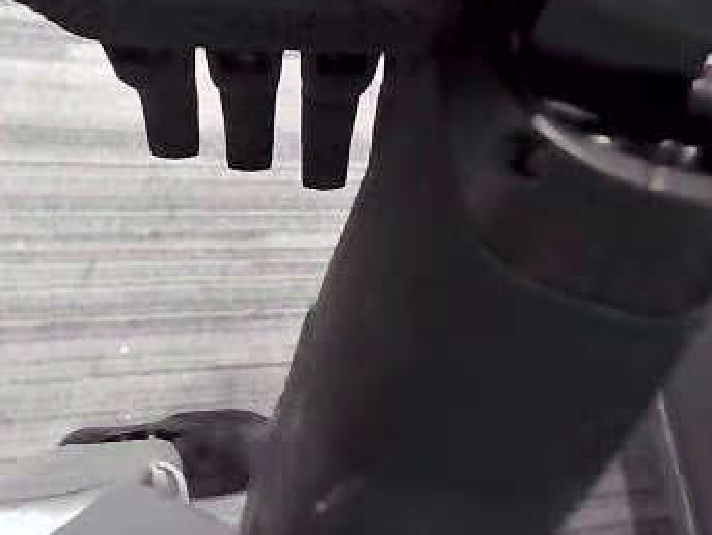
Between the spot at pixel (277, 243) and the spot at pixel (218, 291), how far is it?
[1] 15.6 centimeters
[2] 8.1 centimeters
2
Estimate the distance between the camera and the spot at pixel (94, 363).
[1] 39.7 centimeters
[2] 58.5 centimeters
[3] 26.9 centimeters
2
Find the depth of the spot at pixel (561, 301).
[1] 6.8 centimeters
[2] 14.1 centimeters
1
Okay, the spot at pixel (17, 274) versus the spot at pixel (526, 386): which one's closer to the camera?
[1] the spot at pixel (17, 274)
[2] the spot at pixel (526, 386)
2
